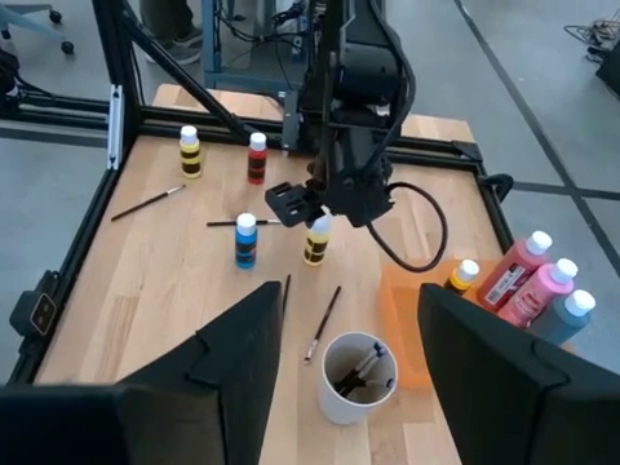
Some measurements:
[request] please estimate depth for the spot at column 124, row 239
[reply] Approximately 26.8 in.
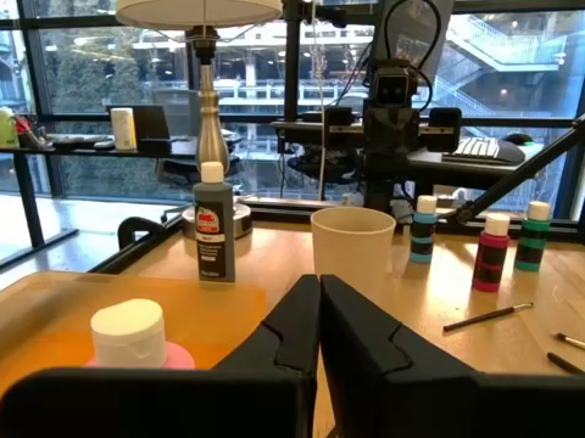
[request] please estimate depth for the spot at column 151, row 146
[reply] Approximately 82.5 in.
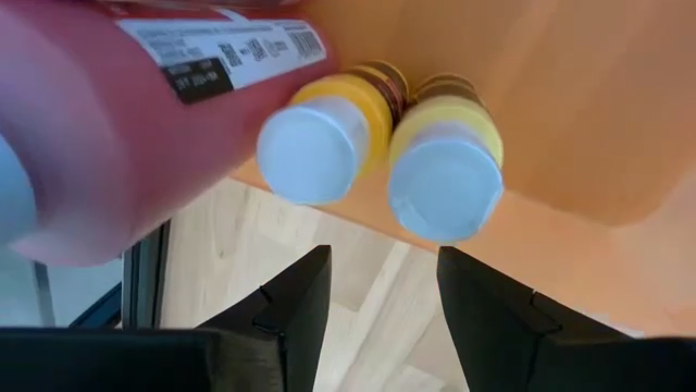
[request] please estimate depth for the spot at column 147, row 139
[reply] Approximately 2.6 in.
